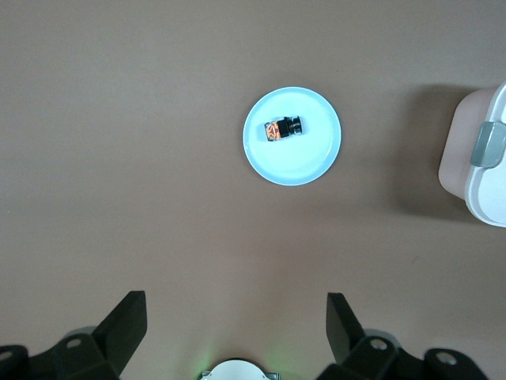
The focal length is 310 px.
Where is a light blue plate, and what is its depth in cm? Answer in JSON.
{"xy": [294, 160], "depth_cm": 60.8}
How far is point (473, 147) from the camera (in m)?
0.46
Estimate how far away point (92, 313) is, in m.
0.71
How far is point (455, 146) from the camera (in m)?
0.55
